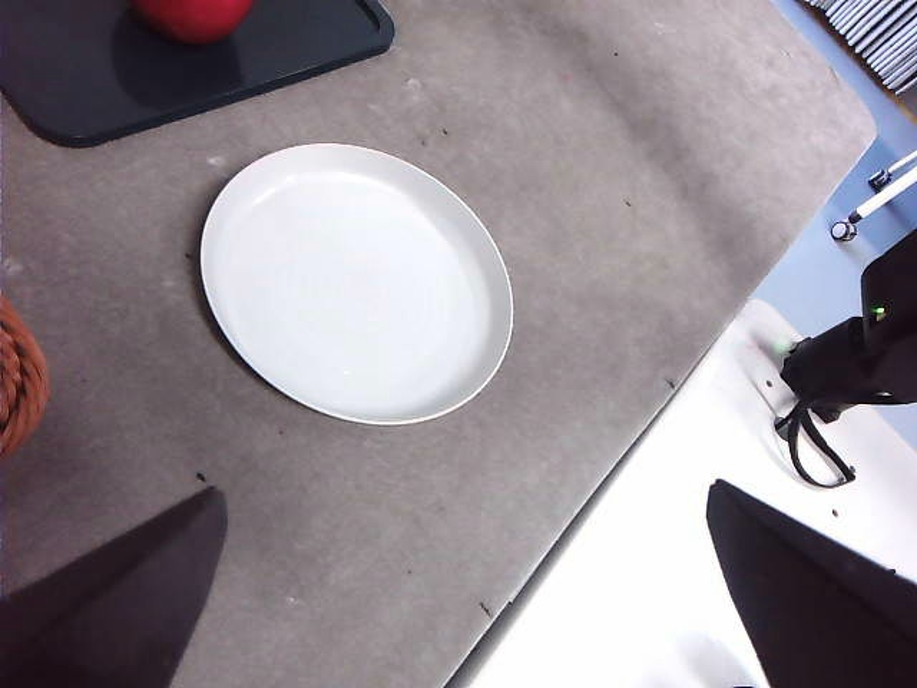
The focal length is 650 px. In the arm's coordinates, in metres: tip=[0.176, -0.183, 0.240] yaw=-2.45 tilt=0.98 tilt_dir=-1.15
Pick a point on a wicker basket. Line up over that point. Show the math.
Wicker basket: pixel (23, 366)
Where the gripper would land: (290, 655)
Error right in the picture ≈ -0.122 m
Error up in the picture ≈ 0.083 m
Picture right, in the arm's axes = (cos(yaw), sin(yaw)) = (cos(-2.45), sin(-2.45)) = (-0.770, -0.638)
Picture up, in the arm's axes = (-sin(yaw), cos(yaw)) = (0.638, -0.770)
Move = error right × picture right + error up × picture up = -0.122 × (-0.770, -0.638) + 0.083 × (0.638, -0.770) = (0.147, 0.014) m
New position = tip + move = (0.176, -0.183) + (0.147, 0.014) = (0.323, -0.169) m
Length of the move = √(0.147² + 0.014²) = 0.148 m
Lined up before moving (within 0.02 m)? 0.148 ≥ 0.02, so no
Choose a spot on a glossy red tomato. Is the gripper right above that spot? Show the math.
Glossy red tomato: pixel (195, 25)
Where the gripper would land: (290, 655)
Error right in the picture ≈ -0.114 m
Error up in the picture ≈ 0.333 m
Picture right, in the arm's axes = (cos(yaw), sin(yaw)) = (cos(-2.45), sin(-2.45)) = (-0.770, -0.638)
Picture up, in the arm's axes = (-sin(yaw), cos(yaw)) = (0.638, -0.770)
Move = error right × picture right + error up × picture up = -0.114 × (-0.770, -0.638) + 0.333 × (0.638, -0.770) = (0.300, -0.184) m
New position = tip + move = (0.176, -0.183) + (0.300, -0.184) = (0.476, -0.367) m
Length of the move = √(0.300² + (-0.184)²) = 0.352 m
Lined up (within 0.02 m)? 0.352 ≥ 0.02, so no
